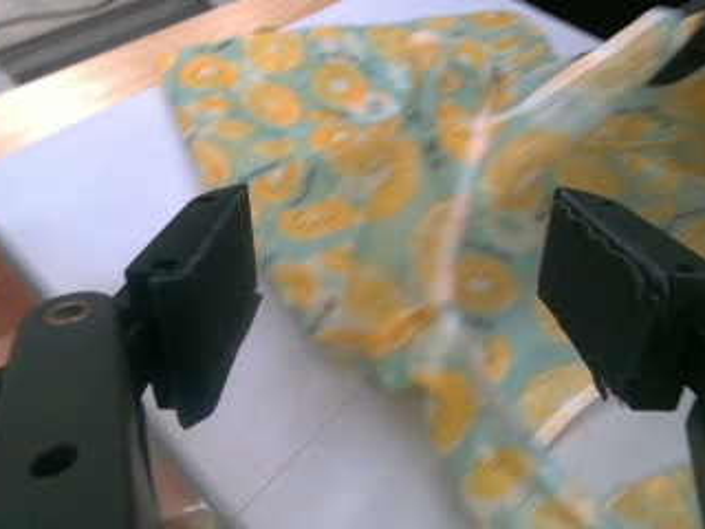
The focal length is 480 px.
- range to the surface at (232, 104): 36 centimeters
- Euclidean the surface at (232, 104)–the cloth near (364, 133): 10 centimeters
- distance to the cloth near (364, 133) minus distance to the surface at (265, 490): 14 centimeters
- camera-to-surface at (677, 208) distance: 34 centimeters
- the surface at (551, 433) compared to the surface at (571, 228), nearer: The surface at (571, 228)
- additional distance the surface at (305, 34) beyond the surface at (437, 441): 18 centimeters
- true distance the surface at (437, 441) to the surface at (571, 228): 17 centimeters
